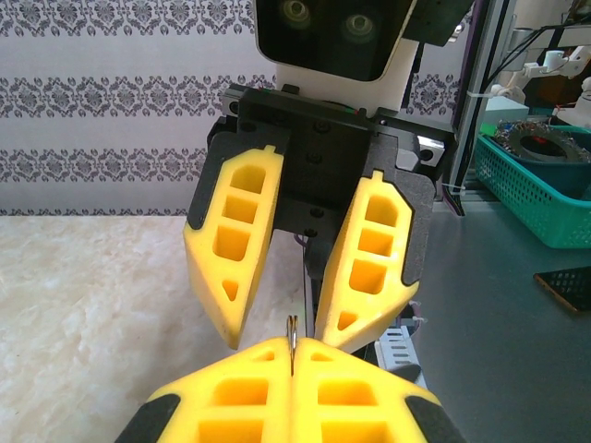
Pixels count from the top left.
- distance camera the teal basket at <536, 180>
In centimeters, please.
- The camera is 58.1 centimeters from the teal basket at <536, 180>.
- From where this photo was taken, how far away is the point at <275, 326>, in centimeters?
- Looks like 46.6 centimeters.
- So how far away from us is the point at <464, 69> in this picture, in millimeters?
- About 612 millimeters from the camera.
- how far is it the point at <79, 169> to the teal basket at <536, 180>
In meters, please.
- Looks like 0.828 meters.
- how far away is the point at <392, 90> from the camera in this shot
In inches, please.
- Maybe 5.9 inches.
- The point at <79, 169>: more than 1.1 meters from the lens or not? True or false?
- false
